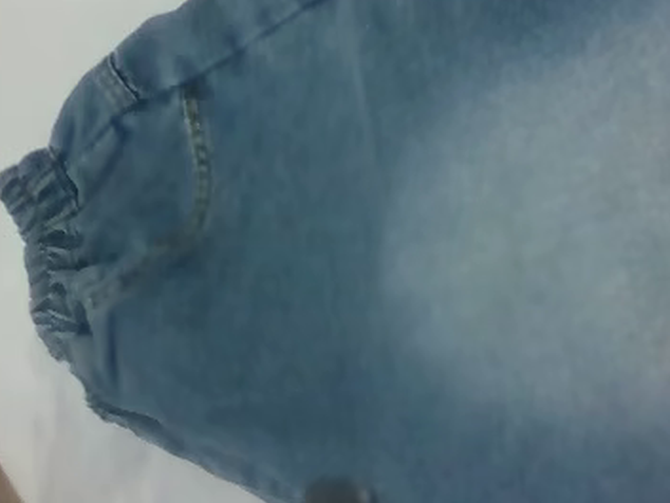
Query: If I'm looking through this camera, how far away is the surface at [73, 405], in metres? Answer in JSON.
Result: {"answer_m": 0.612}
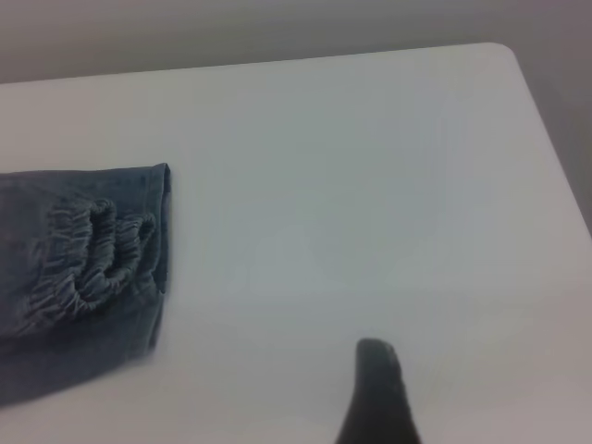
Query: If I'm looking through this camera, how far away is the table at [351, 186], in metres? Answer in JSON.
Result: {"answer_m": 0.571}
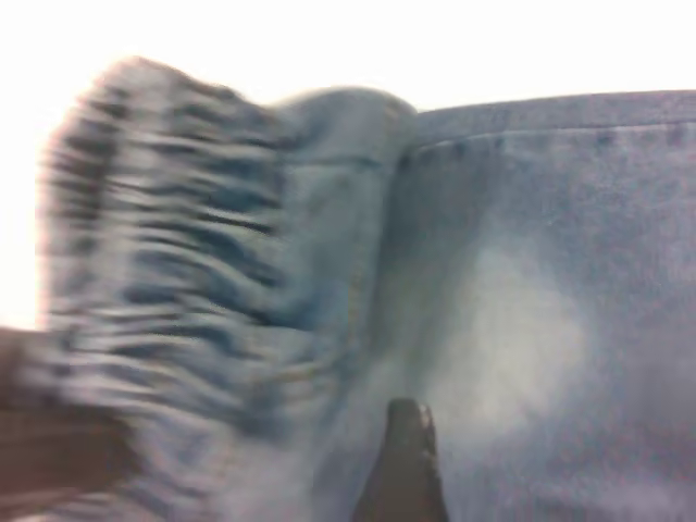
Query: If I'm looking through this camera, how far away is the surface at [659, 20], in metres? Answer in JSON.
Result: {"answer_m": 0.290}
